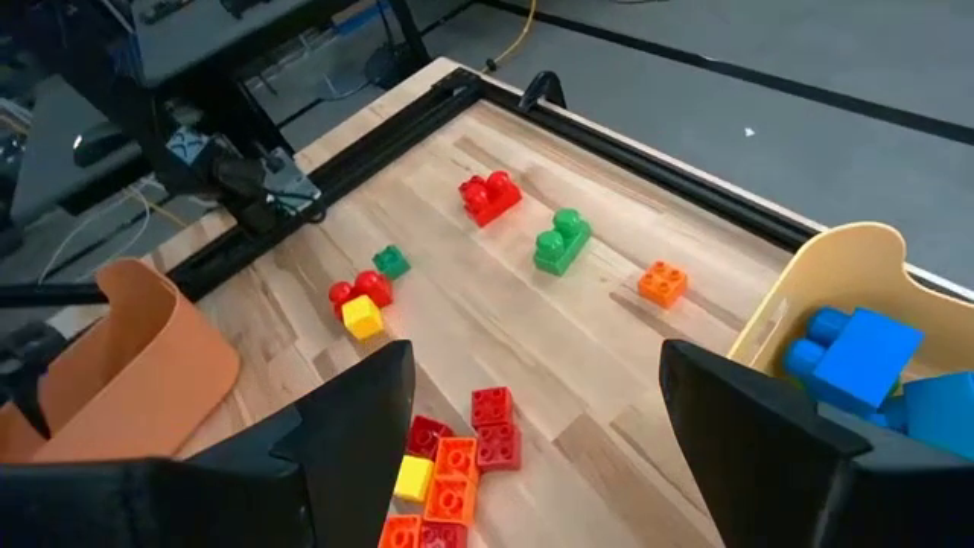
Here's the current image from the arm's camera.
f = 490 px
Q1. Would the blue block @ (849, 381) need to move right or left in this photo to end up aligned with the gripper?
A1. left

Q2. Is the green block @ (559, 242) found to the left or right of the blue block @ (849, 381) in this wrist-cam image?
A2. left

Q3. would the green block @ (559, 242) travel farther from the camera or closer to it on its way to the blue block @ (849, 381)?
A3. closer

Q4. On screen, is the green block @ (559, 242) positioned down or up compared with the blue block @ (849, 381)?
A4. up

